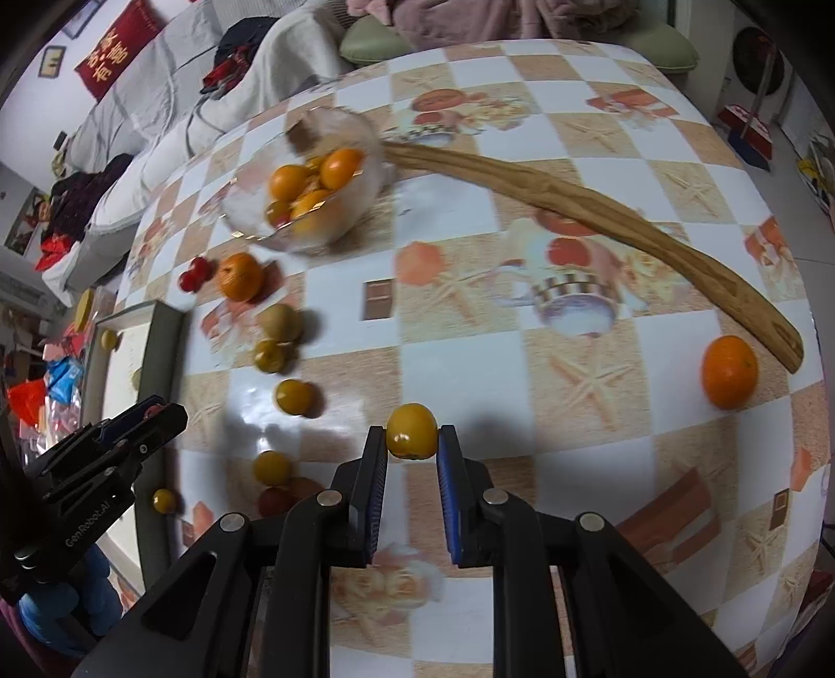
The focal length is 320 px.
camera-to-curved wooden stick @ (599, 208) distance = 0.152 m
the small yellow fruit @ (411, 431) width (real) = 0.019 m
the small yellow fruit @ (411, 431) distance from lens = 0.115 m
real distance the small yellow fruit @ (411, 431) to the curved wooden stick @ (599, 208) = 0.166 m
